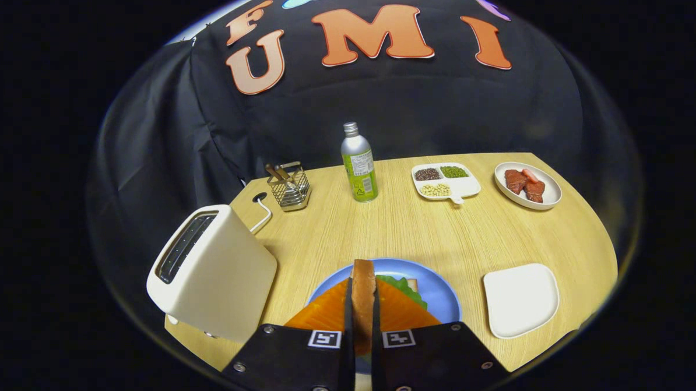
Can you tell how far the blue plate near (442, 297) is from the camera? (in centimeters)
20.1 cm
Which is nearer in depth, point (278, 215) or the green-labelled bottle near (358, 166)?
The green-labelled bottle near (358, 166)
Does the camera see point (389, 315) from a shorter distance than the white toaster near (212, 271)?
Yes
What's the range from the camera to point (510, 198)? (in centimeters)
31.9 cm
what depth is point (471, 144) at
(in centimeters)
57.8 cm
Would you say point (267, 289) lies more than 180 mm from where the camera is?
Yes
